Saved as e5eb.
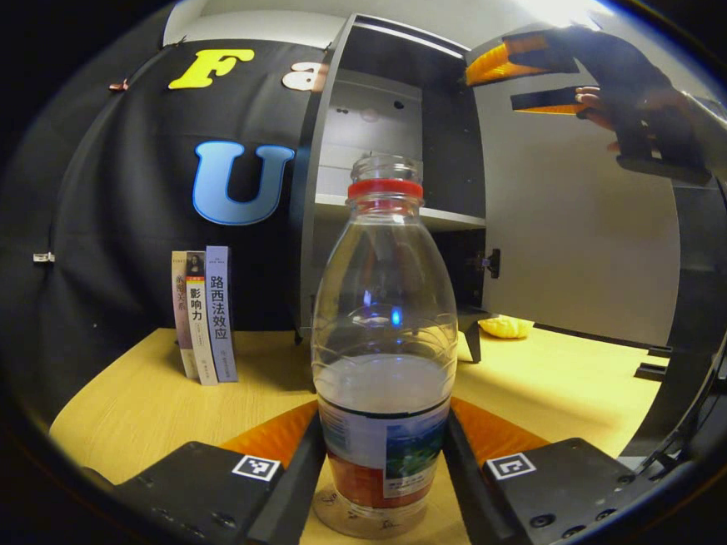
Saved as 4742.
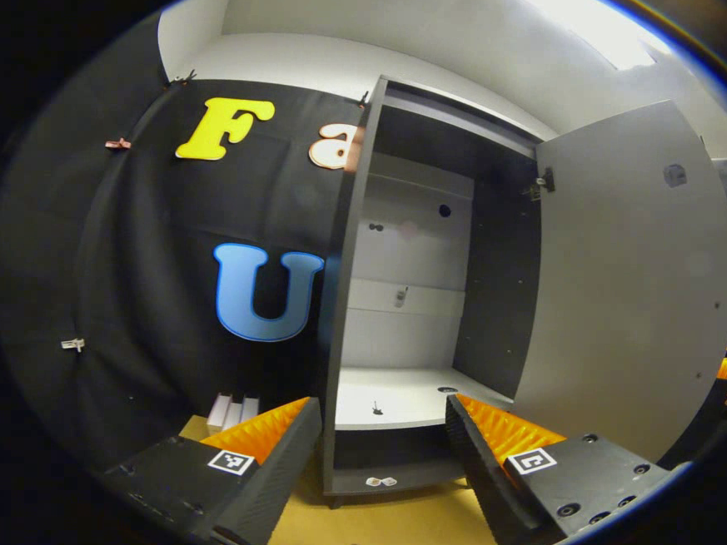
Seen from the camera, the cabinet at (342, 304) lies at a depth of 12 in.
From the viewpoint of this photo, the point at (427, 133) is 18 in away.
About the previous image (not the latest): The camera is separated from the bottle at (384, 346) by 4 in.
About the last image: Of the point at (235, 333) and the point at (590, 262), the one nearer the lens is the point at (590, 262).
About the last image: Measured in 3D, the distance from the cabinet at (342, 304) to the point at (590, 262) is 15 in.
